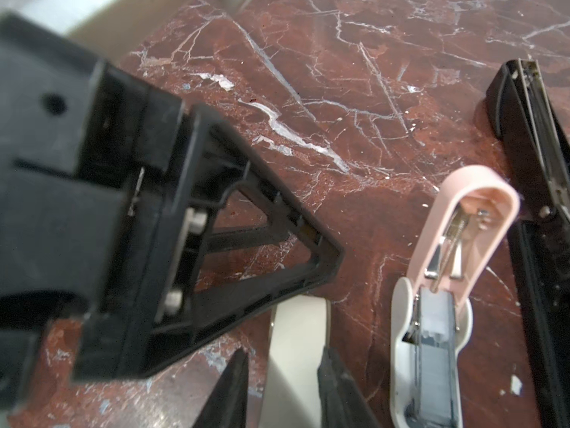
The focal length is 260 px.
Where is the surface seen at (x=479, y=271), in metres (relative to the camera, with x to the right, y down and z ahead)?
(0.081, 0.022, 0.108)

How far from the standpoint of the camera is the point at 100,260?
0.046m

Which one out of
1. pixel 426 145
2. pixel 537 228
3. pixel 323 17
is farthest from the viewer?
pixel 323 17

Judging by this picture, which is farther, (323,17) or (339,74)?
(323,17)

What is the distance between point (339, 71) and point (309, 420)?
26.9cm

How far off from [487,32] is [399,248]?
11.27 inches

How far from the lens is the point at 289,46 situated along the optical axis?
29.1 centimetres

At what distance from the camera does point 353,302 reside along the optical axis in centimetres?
14.4

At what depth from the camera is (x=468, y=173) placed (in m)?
0.099

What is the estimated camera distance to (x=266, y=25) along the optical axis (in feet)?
1.045

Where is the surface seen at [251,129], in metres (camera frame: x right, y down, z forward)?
(-0.029, -0.068, 0.221)

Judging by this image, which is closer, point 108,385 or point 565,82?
point 108,385

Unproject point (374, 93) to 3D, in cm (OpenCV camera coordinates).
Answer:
(8.3, -10.4, 23.9)

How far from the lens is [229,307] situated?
0.080m

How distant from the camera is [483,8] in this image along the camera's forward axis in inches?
12.38

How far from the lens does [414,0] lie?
1.100 ft

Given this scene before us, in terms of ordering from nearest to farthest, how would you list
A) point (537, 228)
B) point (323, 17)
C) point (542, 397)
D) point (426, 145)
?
1. point (542, 397)
2. point (537, 228)
3. point (426, 145)
4. point (323, 17)

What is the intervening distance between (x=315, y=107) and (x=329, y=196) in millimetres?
95

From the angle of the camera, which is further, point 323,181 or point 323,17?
point 323,17

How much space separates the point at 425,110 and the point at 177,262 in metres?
0.238

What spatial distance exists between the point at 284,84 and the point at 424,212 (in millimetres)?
171

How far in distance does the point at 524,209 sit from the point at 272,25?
1.024 feet

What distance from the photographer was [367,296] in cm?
14.6
